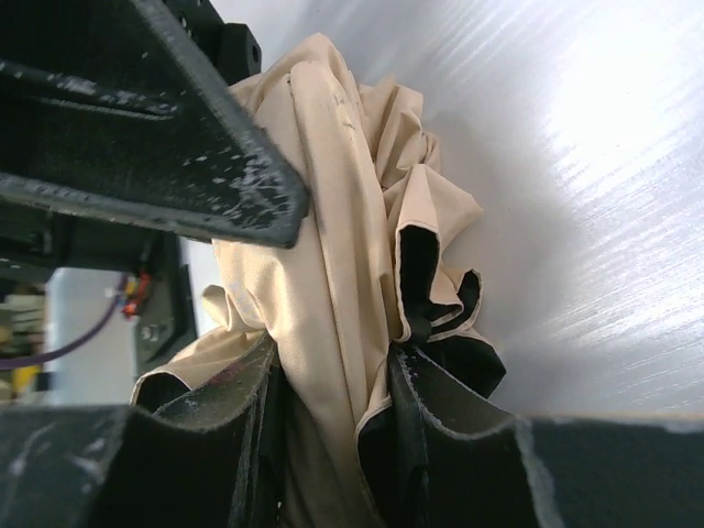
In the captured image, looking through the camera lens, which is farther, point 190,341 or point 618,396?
point 190,341

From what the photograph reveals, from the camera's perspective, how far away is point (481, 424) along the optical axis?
6.6 cm

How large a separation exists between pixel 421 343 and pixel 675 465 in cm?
9.0

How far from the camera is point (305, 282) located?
0.107 metres

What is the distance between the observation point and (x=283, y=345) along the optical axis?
10.8 centimetres

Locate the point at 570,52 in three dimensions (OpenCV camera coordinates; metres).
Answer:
(0.063, -0.061, 0.122)

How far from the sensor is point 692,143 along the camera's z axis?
9.9 centimetres

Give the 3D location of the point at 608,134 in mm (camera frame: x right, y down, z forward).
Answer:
(68, -35, 113)

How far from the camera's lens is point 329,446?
108mm

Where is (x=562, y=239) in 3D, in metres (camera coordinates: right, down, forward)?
(0.059, -0.007, 0.119)

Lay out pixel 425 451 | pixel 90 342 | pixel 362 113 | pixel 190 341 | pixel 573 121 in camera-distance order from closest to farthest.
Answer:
1. pixel 425 451
2. pixel 573 121
3. pixel 362 113
4. pixel 190 341
5. pixel 90 342

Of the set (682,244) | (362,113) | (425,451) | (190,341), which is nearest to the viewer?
(425,451)

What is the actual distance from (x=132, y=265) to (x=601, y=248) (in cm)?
33.5

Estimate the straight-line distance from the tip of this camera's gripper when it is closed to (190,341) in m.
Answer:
0.179

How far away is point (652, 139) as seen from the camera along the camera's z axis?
0.345 feet

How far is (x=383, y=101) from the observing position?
158 millimetres

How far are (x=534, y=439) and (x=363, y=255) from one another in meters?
0.077

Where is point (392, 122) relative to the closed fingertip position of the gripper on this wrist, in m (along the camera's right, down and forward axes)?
(0.019, -0.072, 0.006)

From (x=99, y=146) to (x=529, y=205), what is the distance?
11.2 centimetres

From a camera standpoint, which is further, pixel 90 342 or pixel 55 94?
pixel 90 342

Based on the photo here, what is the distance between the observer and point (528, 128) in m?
0.129

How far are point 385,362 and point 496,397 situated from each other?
42 mm

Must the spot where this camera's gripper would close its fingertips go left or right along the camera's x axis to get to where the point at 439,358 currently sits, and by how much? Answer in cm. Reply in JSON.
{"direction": "right", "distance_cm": 3.1}

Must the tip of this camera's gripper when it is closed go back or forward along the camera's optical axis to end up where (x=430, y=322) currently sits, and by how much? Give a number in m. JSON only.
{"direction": "back", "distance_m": 0.021}

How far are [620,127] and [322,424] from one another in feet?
0.355

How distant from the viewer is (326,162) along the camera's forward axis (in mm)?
111
